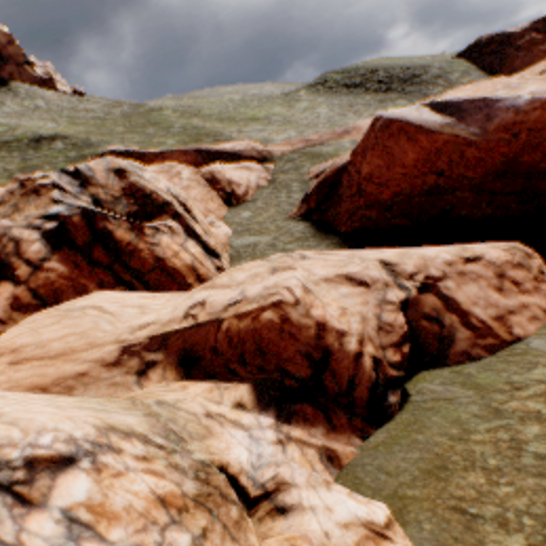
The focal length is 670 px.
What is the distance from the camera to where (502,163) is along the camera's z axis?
104 feet

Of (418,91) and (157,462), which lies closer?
(157,462)

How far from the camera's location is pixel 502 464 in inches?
634

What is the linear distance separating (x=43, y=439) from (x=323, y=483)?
24.7ft

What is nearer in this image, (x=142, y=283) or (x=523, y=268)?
(x=523, y=268)

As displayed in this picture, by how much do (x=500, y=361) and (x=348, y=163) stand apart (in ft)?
55.5

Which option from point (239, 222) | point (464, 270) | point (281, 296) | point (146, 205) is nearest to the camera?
point (281, 296)

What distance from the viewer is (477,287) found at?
23536mm

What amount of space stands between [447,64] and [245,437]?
67.9 metres

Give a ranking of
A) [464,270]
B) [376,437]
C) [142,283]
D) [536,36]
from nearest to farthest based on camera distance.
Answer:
1. [376,437]
2. [464,270]
3. [142,283]
4. [536,36]

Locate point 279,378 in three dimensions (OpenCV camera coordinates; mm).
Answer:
(147, 2848, 17544)

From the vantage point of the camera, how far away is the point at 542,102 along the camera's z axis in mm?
29996

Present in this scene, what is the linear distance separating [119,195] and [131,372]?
13.7m

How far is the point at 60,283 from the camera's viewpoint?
25102mm

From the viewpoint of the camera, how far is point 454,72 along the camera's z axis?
2886 inches

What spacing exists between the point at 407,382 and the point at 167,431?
1043cm

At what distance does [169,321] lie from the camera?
19.6m

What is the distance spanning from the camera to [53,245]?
25.9 meters

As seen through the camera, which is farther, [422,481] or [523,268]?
[523,268]

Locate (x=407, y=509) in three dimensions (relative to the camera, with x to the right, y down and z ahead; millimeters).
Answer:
(3024, 5351, 14682)

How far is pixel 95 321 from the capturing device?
2105 cm

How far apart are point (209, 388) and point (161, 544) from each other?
8619 millimetres

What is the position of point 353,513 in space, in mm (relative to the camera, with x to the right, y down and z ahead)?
(1710, 5188, 13937)
